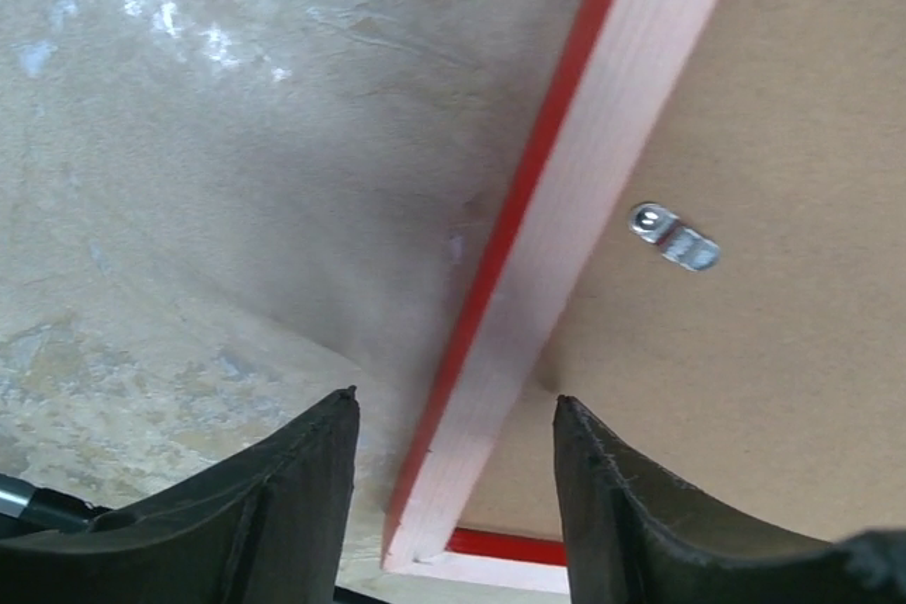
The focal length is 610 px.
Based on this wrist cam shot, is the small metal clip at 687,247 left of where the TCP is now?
no
